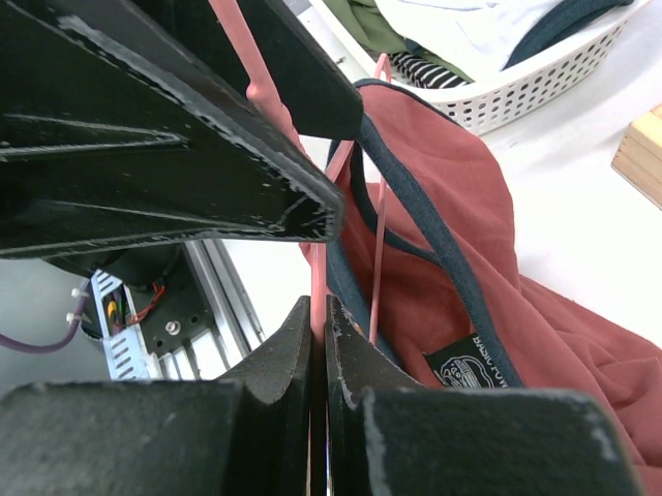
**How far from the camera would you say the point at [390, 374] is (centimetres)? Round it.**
8 cm.

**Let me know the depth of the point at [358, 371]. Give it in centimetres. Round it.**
8 cm.

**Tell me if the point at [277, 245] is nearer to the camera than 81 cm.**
Yes.

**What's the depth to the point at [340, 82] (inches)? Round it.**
4 in.

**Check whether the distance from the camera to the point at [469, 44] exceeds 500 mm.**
No.

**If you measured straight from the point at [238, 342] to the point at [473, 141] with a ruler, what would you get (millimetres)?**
258 mm.

